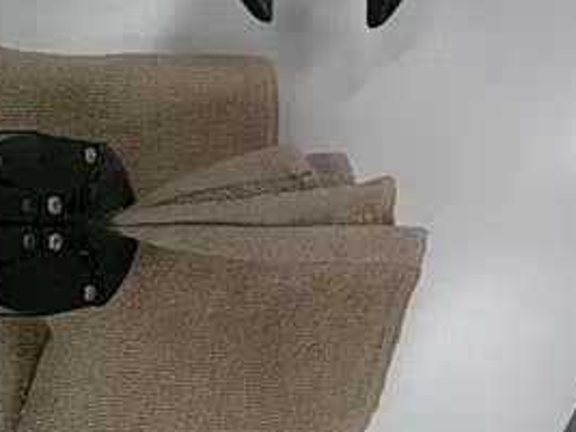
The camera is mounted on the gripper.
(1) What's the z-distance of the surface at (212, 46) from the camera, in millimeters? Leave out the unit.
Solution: 305
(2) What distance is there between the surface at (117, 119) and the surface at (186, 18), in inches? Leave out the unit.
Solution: 3.9
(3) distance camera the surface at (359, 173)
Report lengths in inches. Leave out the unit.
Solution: 13.1
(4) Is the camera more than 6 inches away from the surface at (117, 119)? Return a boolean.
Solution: True
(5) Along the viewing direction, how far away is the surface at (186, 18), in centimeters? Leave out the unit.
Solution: 30.1
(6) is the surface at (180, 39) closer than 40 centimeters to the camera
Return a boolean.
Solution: True
